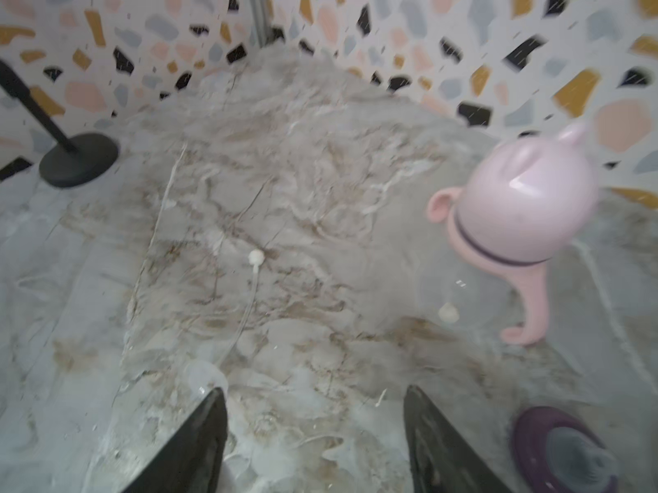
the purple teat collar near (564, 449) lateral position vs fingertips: Right by 19.0cm.
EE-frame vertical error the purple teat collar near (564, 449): Down by 13.8cm.
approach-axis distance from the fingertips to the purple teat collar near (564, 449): 6.3cm.
